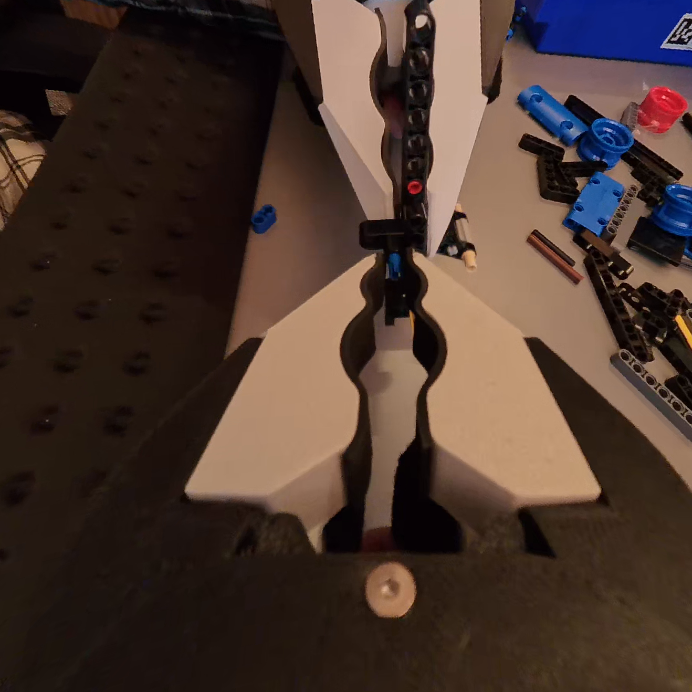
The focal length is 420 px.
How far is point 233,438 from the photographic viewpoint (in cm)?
7.7

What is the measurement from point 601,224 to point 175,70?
0.274 meters

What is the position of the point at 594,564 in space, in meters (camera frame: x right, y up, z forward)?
(0.033, -0.028, 0.056)

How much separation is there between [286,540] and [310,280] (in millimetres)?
167

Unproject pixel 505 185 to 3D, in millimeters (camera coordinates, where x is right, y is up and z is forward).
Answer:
(105, 107, 255)

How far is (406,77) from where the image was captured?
0.130 metres

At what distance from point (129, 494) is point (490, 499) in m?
0.055

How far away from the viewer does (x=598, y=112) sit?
0.969 feet

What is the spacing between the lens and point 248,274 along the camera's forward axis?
21.6 centimetres

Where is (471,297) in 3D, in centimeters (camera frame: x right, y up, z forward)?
(3.2, 1.3, 10.4)

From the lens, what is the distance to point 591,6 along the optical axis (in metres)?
0.281

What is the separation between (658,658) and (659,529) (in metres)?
0.019

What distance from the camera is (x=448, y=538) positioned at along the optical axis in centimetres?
17.4

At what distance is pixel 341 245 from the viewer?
0.227 m

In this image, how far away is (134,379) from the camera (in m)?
0.172

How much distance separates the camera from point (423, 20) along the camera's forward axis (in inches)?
5.12
